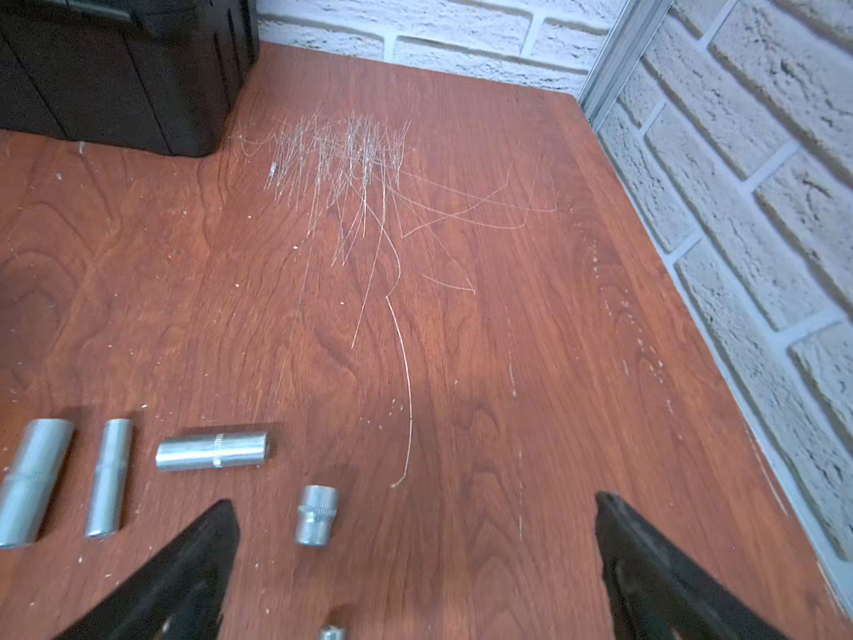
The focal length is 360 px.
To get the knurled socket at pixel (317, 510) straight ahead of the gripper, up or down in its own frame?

down

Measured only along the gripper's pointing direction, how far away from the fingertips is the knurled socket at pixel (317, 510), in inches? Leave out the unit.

1.8

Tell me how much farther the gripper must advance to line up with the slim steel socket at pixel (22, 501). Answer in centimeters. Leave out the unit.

3.6

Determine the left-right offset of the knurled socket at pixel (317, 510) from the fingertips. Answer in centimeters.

4.9 to the left

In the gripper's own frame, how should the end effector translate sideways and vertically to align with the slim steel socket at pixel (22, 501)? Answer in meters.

0.166 to the left / 0.042 down

